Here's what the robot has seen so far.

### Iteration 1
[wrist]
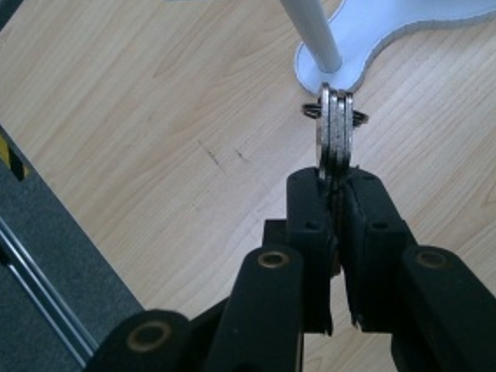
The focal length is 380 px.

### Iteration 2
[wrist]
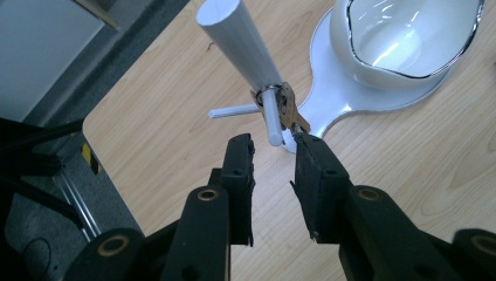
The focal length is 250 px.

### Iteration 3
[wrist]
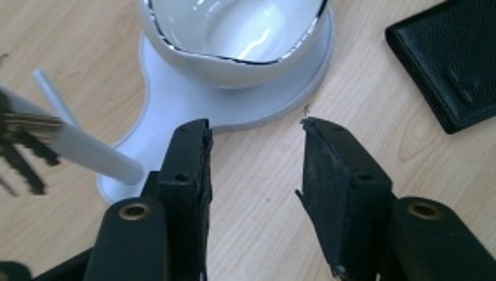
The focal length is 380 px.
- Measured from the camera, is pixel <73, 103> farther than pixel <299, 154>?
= yes
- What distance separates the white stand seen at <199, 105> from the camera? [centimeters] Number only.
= 30.7
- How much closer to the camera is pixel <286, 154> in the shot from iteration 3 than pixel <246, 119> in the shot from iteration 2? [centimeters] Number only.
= 7.3
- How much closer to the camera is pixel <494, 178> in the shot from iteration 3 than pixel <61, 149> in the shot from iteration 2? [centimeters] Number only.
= 107.7
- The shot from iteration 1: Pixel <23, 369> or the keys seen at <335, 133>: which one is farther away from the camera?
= pixel <23, 369>
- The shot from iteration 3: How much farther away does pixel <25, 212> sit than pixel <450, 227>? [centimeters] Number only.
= 24.7
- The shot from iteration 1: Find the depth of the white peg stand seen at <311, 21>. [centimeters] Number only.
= 21.8
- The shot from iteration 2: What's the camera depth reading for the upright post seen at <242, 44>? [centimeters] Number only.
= 12.2
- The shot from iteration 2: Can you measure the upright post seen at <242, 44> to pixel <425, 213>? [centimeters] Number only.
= 28.7
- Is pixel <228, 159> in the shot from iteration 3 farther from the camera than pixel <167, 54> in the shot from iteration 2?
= no
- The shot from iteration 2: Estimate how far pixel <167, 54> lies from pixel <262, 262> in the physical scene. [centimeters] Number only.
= 36.2
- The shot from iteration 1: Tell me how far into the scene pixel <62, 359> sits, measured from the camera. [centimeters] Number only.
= 119.7
